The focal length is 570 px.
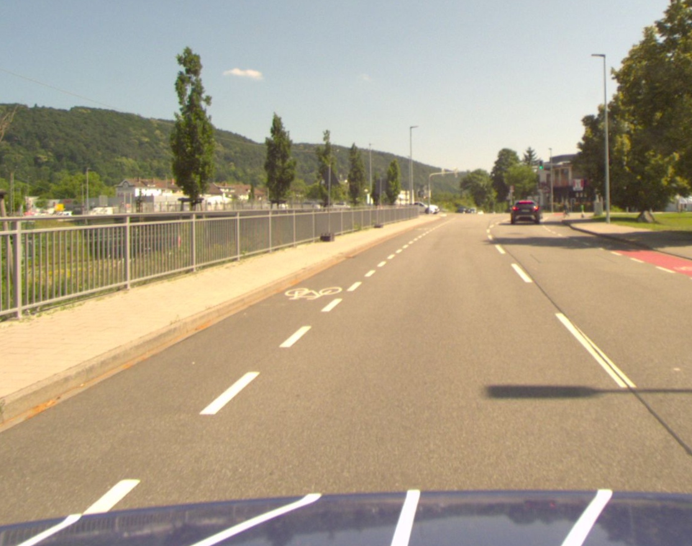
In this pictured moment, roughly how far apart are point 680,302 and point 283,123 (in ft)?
58.5

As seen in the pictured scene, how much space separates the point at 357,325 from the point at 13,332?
4.29 m

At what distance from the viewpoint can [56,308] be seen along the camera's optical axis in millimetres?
9322

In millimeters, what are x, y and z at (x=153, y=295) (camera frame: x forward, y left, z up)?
(10435, 3277, -339)

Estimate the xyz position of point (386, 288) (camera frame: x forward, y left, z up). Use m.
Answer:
(11.22, -0.86, -0.27)

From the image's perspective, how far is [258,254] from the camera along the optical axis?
53.8 ft

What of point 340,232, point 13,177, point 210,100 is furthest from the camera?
point 13,177

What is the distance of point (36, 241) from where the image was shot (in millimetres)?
8143

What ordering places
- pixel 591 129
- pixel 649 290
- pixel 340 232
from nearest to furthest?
pixel 649 290 → pixel 340 232 → pixel 591 129

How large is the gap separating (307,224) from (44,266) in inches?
520

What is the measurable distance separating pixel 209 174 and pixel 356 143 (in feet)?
70.1

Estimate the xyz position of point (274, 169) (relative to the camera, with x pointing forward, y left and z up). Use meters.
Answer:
(23.10, 2.78, 4.23)

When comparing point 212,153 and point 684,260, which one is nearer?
point 684,260

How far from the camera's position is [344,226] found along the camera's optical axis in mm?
27001

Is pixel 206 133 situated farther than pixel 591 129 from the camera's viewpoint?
No

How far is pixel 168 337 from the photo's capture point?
7.47m

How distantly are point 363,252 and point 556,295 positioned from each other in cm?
1093

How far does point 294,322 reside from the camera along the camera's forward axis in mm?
8558

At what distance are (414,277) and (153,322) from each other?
6032mm

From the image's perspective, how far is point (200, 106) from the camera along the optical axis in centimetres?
1622

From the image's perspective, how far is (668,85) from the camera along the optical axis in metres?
18.2

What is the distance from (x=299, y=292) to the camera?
11347 millimetres

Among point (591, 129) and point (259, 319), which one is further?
point (591, 129)
